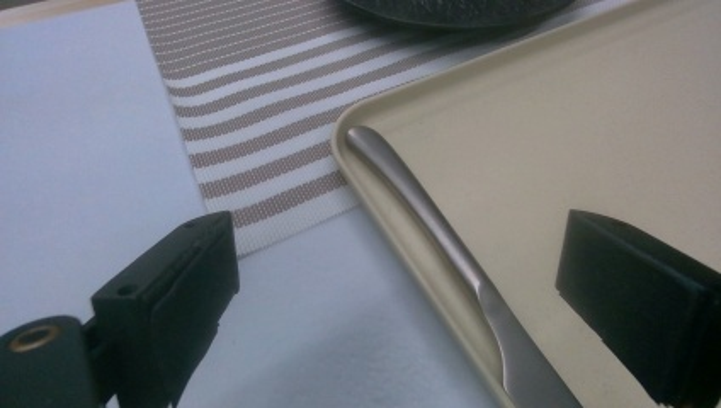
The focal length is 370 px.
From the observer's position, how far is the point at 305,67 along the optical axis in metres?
0.249

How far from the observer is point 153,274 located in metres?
0.065

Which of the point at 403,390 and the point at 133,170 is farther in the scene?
the point at 133,170

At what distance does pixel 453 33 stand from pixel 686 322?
251 millimetres

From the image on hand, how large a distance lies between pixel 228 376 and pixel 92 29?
29.5cm

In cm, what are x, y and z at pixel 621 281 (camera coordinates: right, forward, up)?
(5.3, 7.5, -1.6)

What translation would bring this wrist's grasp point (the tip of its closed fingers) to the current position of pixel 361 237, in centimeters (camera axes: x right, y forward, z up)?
(-0.9, 5.9, -0.8)

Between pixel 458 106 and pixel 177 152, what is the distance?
0.162 meters

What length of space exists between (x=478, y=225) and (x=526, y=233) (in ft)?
0.072

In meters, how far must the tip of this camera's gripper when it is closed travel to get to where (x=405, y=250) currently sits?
0.055

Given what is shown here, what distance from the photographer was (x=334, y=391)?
0.449 feet

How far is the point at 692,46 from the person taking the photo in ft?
0.816

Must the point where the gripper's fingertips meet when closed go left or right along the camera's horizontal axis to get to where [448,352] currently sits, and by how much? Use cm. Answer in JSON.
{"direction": "right", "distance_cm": 2.4}

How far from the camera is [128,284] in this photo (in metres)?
0.061

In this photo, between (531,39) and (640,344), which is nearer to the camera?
(640,344)

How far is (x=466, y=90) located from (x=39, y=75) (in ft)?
0.940

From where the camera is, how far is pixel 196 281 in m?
0.074

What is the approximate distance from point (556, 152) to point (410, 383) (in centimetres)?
14.2

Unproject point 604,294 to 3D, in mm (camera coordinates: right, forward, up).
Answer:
(53, 79, -20)

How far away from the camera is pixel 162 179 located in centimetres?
19.3

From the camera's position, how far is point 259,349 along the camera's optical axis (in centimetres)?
14.6

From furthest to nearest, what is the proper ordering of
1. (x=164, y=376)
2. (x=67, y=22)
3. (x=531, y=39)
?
1. (x=67, y=22)
2. (x=531, y=39)
3. (x=164, y=376)

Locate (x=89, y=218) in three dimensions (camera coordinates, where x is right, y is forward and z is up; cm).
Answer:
(-13.2, 17.8, -0.7)

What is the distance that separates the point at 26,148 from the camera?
8.22 inches

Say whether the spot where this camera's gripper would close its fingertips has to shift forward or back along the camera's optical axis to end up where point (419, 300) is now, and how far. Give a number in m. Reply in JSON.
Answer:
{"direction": "forward", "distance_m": 0.042}

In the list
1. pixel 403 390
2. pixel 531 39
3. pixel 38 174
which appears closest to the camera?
pixel 403 390

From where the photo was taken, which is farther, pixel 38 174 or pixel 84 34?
pixel 84 34
